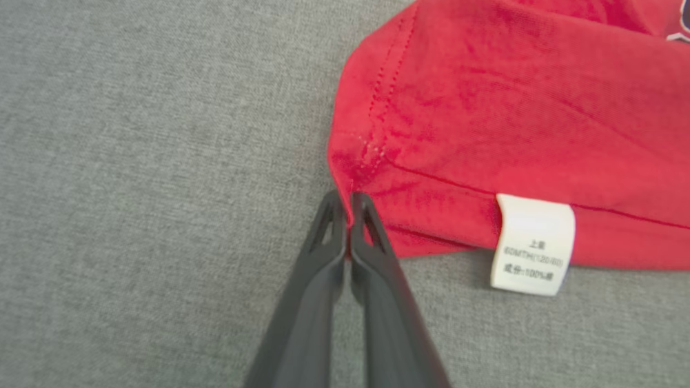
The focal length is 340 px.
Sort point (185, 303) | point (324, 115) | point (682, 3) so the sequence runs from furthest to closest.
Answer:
point (682, 3) → point (324, 115) → point (185, 303)

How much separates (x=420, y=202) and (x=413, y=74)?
0.041 m

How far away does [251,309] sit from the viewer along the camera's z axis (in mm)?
100

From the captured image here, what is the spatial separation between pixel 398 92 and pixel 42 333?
126 millimetres

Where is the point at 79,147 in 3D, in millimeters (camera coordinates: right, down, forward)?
(-87, -15, 105)

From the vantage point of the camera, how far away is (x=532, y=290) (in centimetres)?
10.7

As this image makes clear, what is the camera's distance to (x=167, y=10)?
127 millimetres

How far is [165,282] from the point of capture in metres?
0.098

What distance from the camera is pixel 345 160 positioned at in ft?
0.340

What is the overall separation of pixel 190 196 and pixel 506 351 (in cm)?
11.3

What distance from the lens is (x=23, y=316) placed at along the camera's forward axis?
9.0 centimetres

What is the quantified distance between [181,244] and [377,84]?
79mm

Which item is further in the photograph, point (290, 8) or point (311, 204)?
point (290, 8)

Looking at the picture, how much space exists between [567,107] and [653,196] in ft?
0.150

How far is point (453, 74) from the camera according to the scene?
0.106 m

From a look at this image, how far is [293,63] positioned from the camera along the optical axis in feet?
0.417

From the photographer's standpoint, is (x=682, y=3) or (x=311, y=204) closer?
(x=311, y=204)

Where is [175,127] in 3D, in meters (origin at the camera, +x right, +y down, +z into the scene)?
(-0.058, -0.023, 0.112)

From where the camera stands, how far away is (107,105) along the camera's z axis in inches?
4.37

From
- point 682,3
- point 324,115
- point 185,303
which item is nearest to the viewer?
point 185,303

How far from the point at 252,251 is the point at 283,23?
0.301 feet

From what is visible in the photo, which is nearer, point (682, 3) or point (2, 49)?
point (2, 49)

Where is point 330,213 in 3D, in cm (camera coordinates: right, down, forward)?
(-0.4, 0.5, 9.1)
